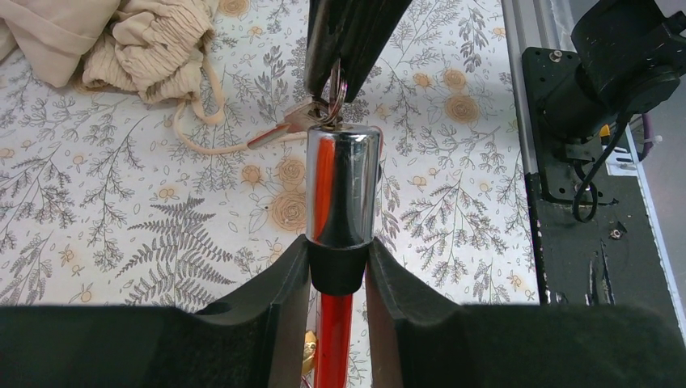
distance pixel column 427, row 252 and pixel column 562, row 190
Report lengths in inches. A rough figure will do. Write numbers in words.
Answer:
Six inches
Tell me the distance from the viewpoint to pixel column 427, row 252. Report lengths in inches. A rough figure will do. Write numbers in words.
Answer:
Thirteen inches
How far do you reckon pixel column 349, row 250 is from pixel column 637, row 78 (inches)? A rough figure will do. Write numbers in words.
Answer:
Twelve inches
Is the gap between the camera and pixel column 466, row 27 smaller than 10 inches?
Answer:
Nope
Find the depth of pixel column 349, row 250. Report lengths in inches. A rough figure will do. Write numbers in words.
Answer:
Five inches
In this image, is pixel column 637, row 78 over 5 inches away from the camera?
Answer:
Yep
